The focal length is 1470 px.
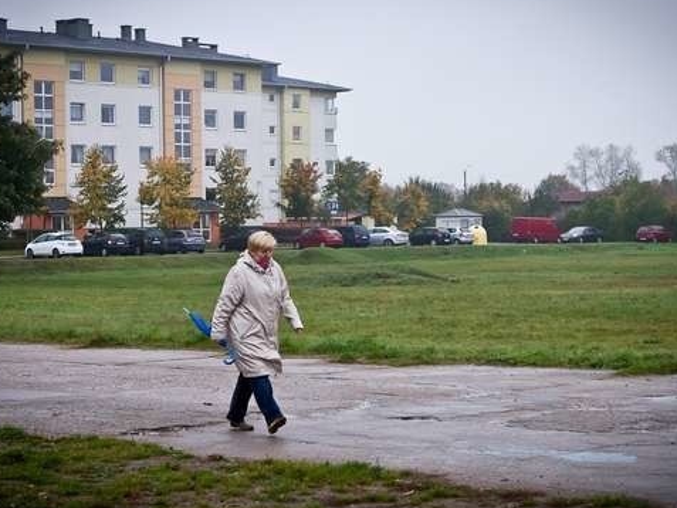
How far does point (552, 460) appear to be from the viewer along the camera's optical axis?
11.5 m

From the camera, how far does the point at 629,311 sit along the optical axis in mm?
32168

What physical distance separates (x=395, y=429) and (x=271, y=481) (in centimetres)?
318

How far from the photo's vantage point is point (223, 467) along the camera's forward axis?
11.3 m

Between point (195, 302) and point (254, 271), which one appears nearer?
point (254, 271)

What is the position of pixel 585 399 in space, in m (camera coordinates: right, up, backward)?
(2.67, -1.57, -15.85)

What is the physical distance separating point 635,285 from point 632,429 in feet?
107

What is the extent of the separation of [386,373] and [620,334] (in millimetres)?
7734

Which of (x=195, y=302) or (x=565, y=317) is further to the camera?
(x=195, y=302)

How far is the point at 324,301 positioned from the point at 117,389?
2153 centimetres

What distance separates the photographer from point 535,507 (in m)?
9.46

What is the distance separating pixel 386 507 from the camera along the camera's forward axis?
956 cm

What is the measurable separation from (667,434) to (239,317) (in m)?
3.98

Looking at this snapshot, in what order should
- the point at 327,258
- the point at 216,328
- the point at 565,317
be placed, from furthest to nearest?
1. the point at 327,258
2. the point at 565,317
3. the point at 216,328

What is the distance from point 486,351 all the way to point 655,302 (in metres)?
14.7

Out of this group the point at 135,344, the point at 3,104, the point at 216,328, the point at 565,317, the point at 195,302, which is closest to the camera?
the point at 216,328

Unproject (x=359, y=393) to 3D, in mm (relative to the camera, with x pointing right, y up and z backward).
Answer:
(244, -1600, -16760)

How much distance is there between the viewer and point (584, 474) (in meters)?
10.8

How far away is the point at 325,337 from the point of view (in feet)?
82.2

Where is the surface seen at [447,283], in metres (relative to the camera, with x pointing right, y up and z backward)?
(3.75, -1.00, -50.21)

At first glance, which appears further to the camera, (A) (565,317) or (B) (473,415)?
(A) (565,317)

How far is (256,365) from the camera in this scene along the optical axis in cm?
1333

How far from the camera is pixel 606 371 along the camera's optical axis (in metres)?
19.2
